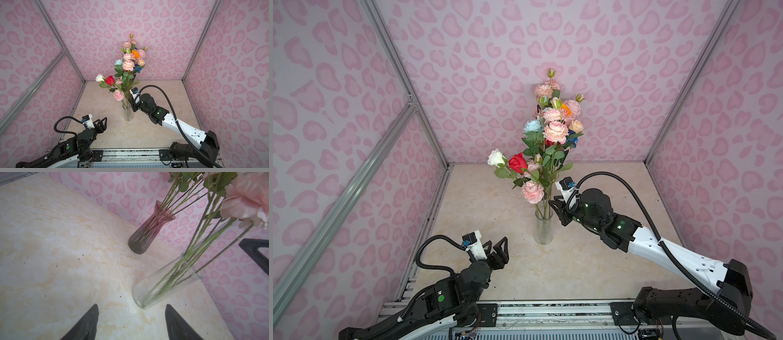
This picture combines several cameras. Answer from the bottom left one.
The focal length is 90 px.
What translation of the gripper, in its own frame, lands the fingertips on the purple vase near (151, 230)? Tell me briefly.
The purple vase near (151, 230) is 9.0 centimetres to the right, 0.1 centimetres up and 33.0 centimetres forward.
